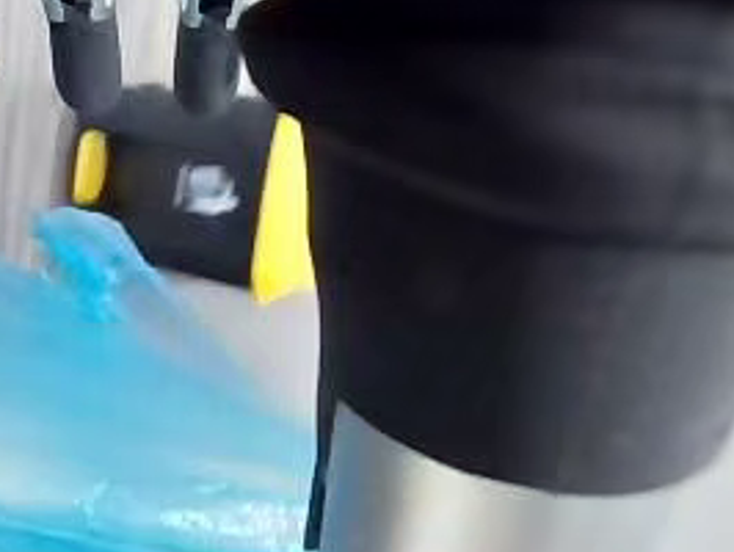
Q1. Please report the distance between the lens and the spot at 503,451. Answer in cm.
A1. 7.0

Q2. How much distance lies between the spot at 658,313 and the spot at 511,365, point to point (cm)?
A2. 1.1

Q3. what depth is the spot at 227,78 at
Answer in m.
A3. 0.153

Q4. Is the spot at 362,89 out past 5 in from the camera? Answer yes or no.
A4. no

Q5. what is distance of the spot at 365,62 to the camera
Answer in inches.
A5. 2.4

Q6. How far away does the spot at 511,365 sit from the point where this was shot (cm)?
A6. 6.7

